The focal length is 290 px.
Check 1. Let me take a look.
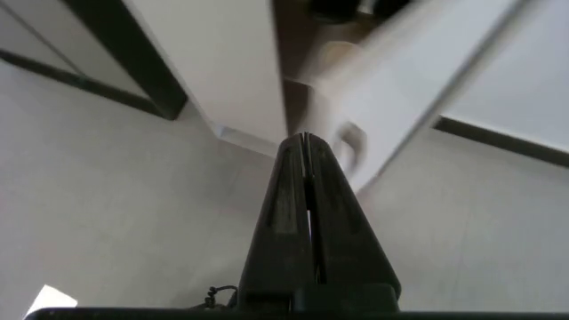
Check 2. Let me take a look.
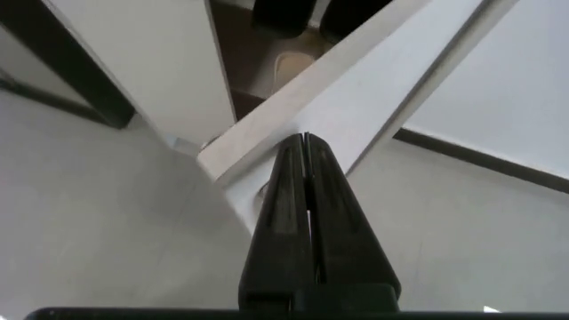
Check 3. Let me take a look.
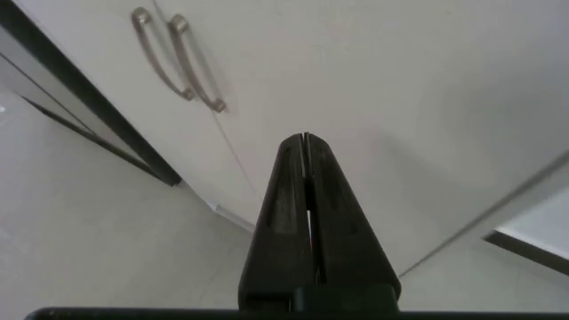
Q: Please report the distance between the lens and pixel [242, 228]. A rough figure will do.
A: I'd estimate 0.91 metres.
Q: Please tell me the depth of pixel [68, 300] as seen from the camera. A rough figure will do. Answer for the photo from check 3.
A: 0.90 metres from the camera.
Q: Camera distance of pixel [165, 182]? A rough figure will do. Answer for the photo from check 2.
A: 0.92 metres, roughly.
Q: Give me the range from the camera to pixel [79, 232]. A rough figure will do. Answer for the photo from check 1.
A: I'd say 0.99 metres.
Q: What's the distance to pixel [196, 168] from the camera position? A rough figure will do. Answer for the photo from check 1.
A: Looks like 1.00 metres.
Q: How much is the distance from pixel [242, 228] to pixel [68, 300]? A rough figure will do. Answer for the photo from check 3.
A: Somewhere around 0.59 metres.
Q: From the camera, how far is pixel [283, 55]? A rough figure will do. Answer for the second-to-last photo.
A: Around 0.63 metres.
